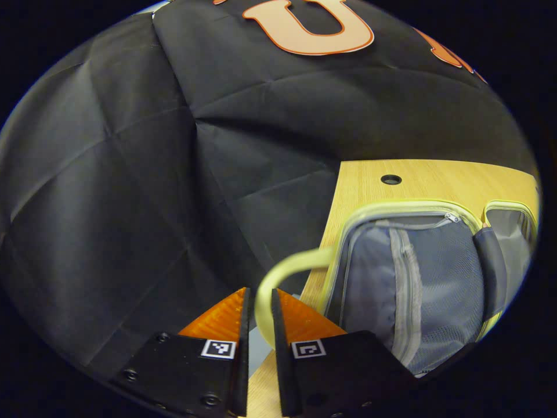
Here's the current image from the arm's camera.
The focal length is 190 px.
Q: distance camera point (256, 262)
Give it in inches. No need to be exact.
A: 29
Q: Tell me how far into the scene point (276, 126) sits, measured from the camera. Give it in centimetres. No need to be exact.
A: 50
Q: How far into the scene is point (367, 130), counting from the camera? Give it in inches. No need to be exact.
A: 17
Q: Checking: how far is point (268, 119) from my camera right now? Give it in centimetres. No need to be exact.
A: 49
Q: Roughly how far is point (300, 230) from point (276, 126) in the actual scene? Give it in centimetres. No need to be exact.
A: 41
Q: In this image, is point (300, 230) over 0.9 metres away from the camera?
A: nope
